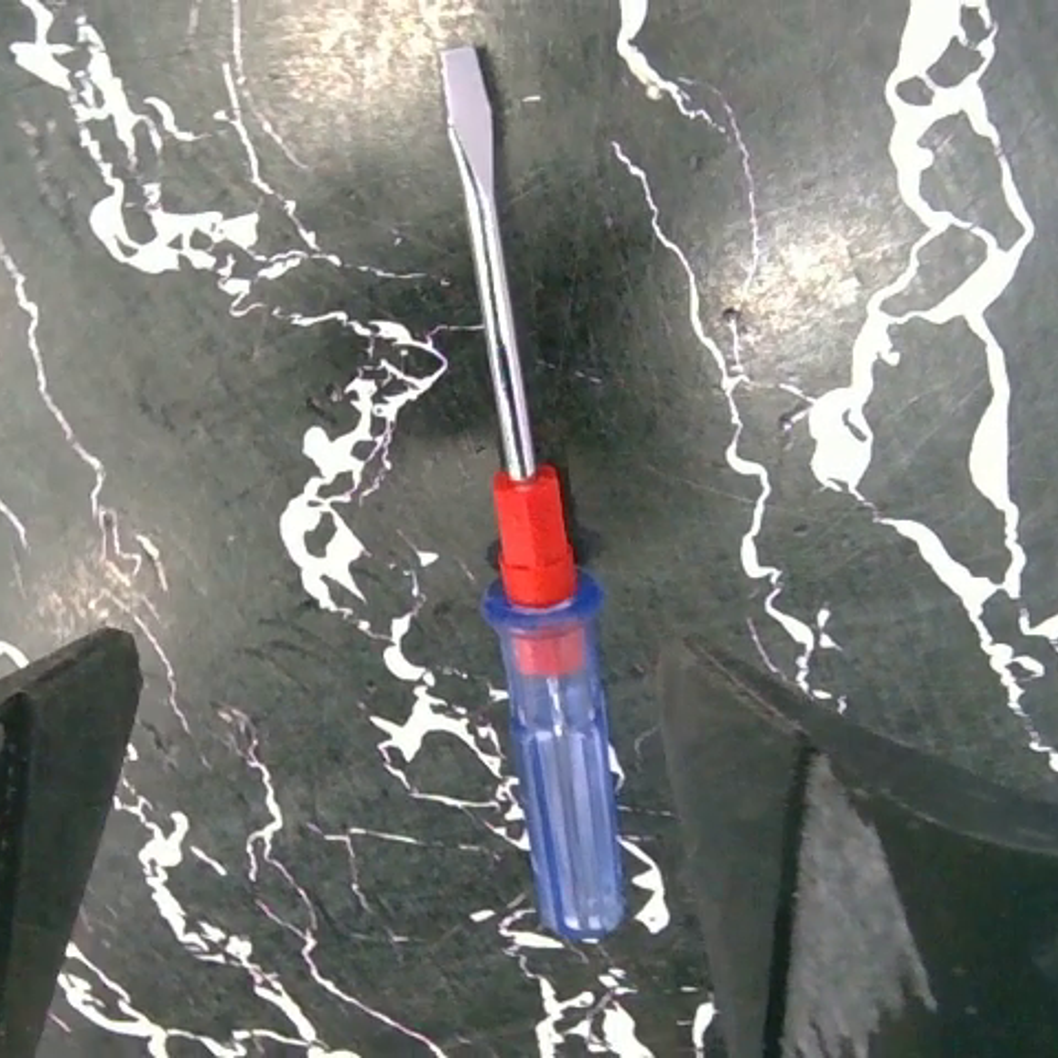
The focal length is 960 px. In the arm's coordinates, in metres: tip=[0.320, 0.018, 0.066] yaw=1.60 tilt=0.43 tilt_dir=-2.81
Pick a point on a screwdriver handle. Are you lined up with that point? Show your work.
Screwdriver handle: pixel (547, 638)
Going straight down, the gripper lands at: (435, 507)
Gap right in the picture ≈ 0.025 m
Gap up in the picture ≈ -0.016 m
Picture right, in the arm's axes = (cos(yaw), sin(yaw)) = (cos(1.60), sin(1.60)) = (-0.029, 1.000)
Picture up, in the arm's axes = (-sin(yaw), cos(yaw)) = (-1.000, -0.029)
Move = gap right · picture right + gap up · picture up = 0.025 · (-0.029, 1.000) + (-0.016) · (-1.000, -0.029) = (0.015, 0.025) m
New position = tip + move = (0.320, 0.018) + (0.015, 0.025) = (0.335, 0.043) m
Distance to move = √(0.015² + 0.025²) = 0.029 m
Lined up (within 0.02 m)? 0.029 ≥ 0.02, so no
